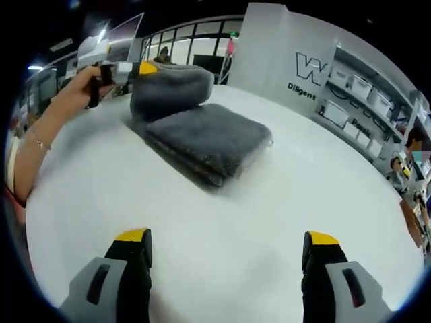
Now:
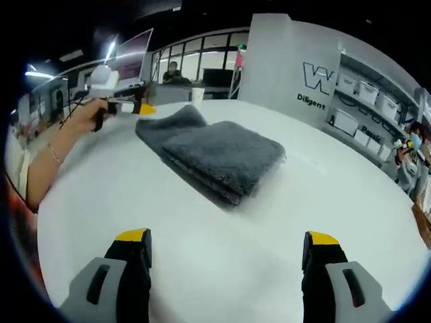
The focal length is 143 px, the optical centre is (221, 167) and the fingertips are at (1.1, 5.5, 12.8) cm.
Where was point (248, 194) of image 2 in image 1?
[232, 175]
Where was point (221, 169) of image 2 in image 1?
[203, 150]
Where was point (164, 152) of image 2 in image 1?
[148, 135]
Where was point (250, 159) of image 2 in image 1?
[235, 141]
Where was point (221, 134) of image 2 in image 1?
[206, 115]
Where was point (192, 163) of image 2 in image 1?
[174, 144]
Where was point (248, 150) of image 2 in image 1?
[233, 131]
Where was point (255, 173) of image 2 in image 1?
[239, 154]
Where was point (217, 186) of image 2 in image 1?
[200, 167]
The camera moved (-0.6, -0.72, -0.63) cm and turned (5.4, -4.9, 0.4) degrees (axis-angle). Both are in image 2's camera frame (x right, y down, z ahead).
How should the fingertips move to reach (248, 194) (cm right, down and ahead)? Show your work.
Match in image 1: (232, 175)
Lens distortion: small
Without the rotation = (232, 175) rotated by (-5.4, 4.9, -0.4) degrees = (245, 189)
Parallax in y = 189 - 194 = -5 px, too small to triangulate
Depth by eye ≈ 16.4 cm
Right of the camera = (x - centre x) * depth / focal length = (248 - 221) * 16.4 / 143 = 3.1 cm
Down from the camera = (y - centre y) * depth / focal length = (194 - 167) * 16.4 / 143 = 3.1 cm
From the fingertips = (right, down, depth) - fingertips = (3.1, 3.1, 16.4) - (1.1, 5.5, 12.8) = (2.0, -2.4, 3.6) cm
Would the fingertips close on that exact spot? no
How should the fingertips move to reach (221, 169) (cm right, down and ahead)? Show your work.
Match in image 1: (203, 150)
Lens distortion: small
Without the rotation = (203, 150) rotated by (-5.4, 4.9, -0.4) degrees = (215, 164)
Parallax in x = 215 - 221 = -6 px, too small to triangulate
Depth by eye ≈ 17.9 cm
Right of the camera = (x - centre x) * depth / focal length = (221 - 221) * 17.9 / 143 = 0.0 cm
Down from the camera = (y - centre y) * depth / focal length = (169 - 167) * 17.9 / 143 = 0.3 cm
From the fingertips = (right, down, depth) - fingertips = (0.0, 0.3, 17.9) - (1.1, 5.5, 12.8) = (-1.1, -5.2, 5.1) cm
Would the fingertips close on that exact spot? no
